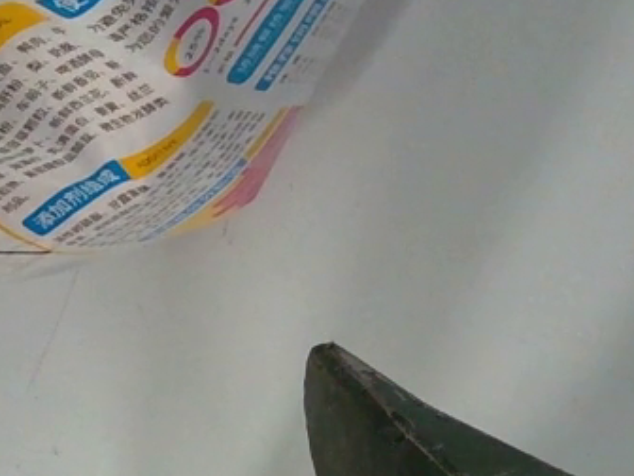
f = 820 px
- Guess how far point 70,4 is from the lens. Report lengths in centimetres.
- around 16.0 centimetres
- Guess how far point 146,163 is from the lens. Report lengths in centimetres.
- around 22.1 centimetres
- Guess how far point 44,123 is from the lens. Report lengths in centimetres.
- around 20.0 centimetres
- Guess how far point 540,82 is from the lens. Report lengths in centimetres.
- around 34.7 centimetres
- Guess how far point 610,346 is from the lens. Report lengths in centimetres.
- around 35.5 centimetres
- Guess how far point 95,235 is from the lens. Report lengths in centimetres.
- around 25.1 centimetres
